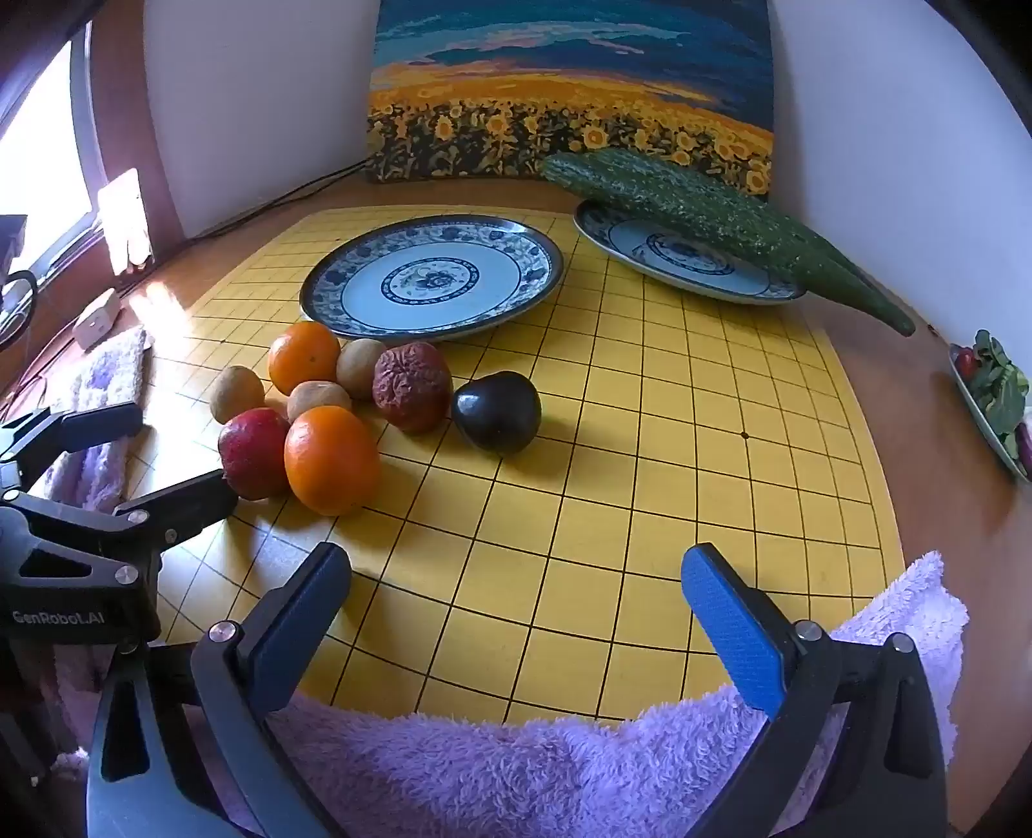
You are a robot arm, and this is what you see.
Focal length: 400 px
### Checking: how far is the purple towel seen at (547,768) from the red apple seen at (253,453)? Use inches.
Best guess: 4.9 in.

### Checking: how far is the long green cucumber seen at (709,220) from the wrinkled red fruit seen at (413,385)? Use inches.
Best guess: 8.4 in.

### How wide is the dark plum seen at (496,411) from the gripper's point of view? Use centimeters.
I'd estimate 2.8 cm.

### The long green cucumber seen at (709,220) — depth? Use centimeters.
About 20.5 cm.

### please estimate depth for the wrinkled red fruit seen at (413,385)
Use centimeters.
Roughly 12.8 cm.

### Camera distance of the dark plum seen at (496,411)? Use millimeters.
It's roughly 125 mm from the lens.

